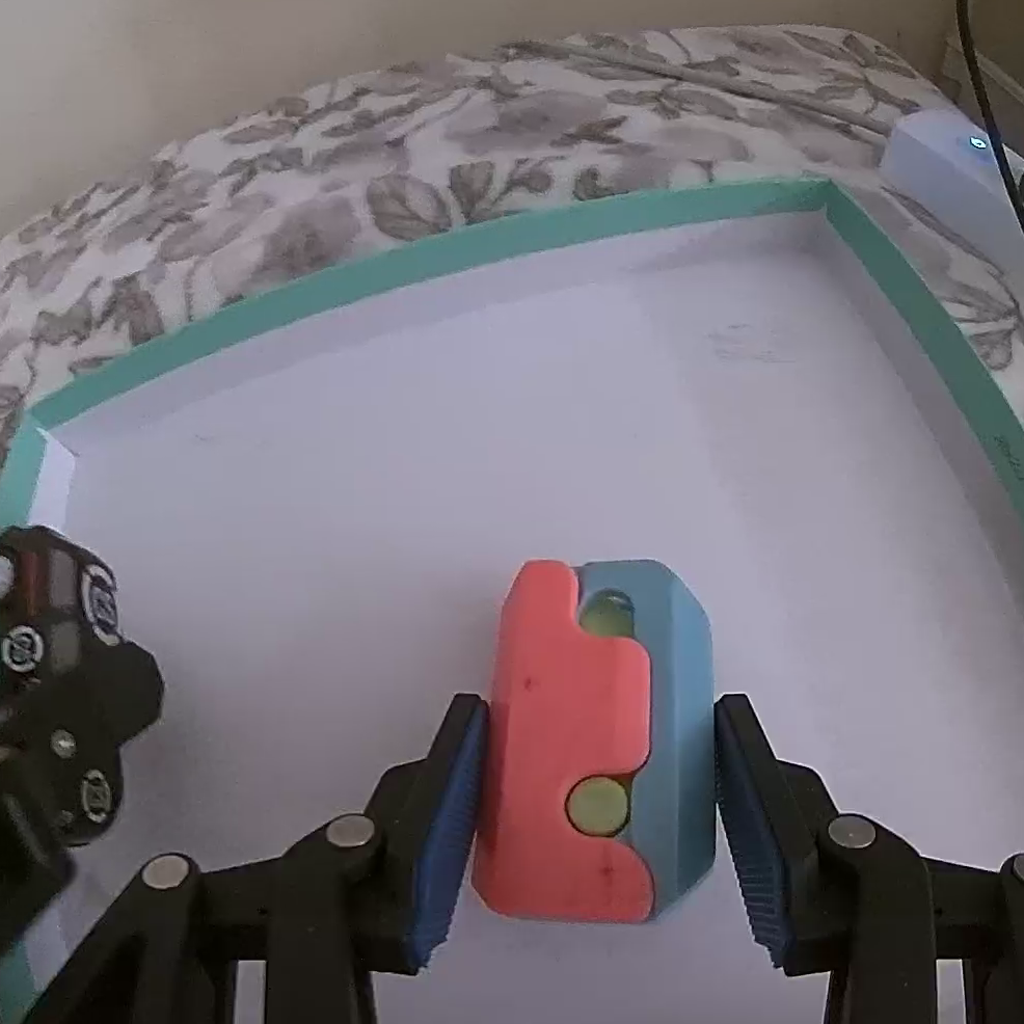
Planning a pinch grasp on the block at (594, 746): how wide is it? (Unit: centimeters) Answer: 4.0
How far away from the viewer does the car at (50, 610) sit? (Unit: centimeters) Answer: 9.6
